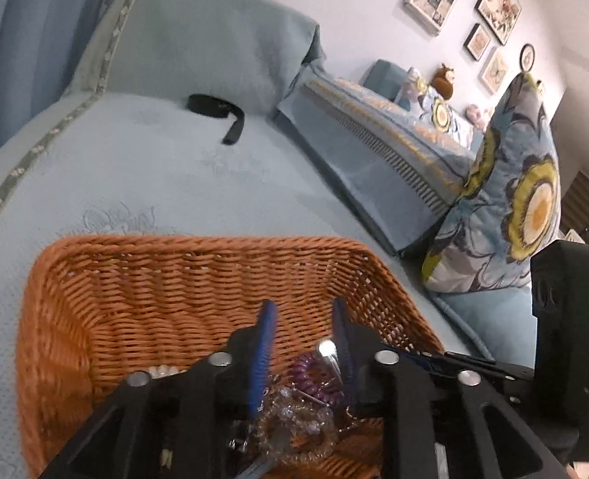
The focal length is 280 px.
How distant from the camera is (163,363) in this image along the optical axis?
157 millimetres

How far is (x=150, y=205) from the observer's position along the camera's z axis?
0.983 feet

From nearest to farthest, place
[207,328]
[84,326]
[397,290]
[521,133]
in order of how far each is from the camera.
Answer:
[84,326] < [207,328] < [397,290] < [521,133]

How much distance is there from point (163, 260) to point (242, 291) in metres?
0.071

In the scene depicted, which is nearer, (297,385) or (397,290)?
(297,385)

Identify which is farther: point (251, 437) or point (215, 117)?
point (215, 117)

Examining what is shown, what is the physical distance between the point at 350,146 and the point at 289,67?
0.486 metres

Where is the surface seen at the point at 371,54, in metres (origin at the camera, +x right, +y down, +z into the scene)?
(0.367, -0.900, 1.073)

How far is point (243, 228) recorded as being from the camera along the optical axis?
33.7cm

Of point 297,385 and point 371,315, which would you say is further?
point 371,315

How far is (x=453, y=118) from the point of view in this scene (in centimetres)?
112.6

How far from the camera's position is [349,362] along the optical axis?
7.7 centimetres

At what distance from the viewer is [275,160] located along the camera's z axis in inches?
22.94

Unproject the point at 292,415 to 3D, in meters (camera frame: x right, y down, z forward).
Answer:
(-0.002, 0.108, 0.144)

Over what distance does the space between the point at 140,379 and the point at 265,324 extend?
5.5cm

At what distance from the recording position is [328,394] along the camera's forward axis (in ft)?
0.550

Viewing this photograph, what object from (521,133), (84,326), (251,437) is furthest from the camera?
(521,133)

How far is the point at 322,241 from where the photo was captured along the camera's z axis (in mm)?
250

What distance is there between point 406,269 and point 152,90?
87.1cm

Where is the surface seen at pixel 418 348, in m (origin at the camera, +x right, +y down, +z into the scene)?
(0.108, 0.096, 0.210)

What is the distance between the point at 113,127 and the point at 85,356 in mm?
486

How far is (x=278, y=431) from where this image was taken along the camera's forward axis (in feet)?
0.426

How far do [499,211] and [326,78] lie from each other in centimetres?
74.5
